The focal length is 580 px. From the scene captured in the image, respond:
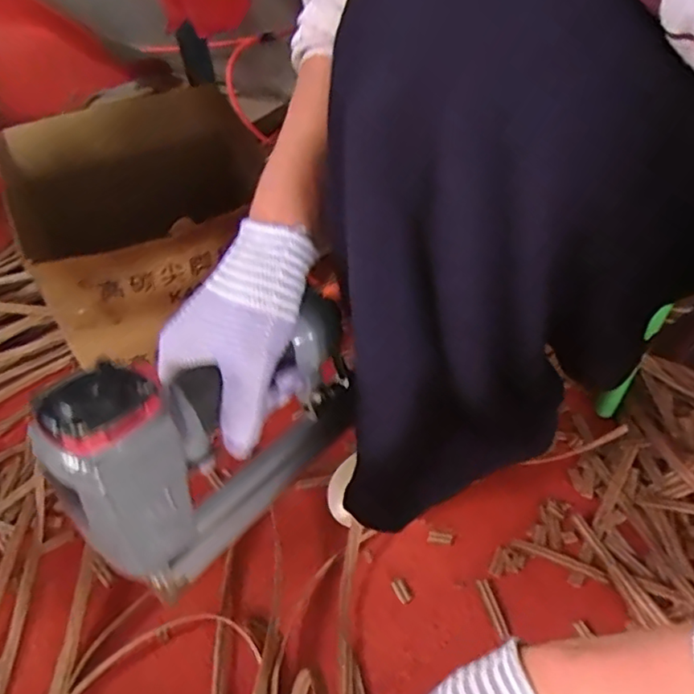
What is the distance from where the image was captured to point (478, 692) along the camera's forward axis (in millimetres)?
284

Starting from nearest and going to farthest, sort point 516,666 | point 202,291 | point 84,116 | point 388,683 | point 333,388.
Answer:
point 516,666 < point 202,291 < point 333,388 < point 388,683 < point 84,116

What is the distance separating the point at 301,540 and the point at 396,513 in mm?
181

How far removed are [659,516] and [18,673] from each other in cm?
65.3

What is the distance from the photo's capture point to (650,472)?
63.4 cm

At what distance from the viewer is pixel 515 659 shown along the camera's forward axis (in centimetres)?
28.6

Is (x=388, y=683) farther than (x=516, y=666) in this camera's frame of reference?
Yes

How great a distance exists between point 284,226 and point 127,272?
0.296 m

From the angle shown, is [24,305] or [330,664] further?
[24,305]

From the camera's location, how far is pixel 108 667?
0.516 meters

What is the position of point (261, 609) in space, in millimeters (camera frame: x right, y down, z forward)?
(-82, 250, 551)

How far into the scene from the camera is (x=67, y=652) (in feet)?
1.699

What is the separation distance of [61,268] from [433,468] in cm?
37.9

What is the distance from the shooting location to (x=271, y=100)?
1.147m

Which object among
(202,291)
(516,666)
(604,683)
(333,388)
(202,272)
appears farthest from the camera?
(202,272)

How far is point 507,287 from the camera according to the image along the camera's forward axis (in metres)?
0.294

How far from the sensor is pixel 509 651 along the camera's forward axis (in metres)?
0.291

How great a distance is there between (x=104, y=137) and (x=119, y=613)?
58.4cm

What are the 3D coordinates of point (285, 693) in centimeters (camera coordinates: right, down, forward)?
(-5.5, 30.7, 51.2)

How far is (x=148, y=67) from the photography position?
1.196m

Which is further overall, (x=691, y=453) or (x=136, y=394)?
(x=691, y=453)

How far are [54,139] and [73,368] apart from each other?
0.957 ft

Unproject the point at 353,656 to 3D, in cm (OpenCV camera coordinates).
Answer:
(0.5, 28.6, 53.6)
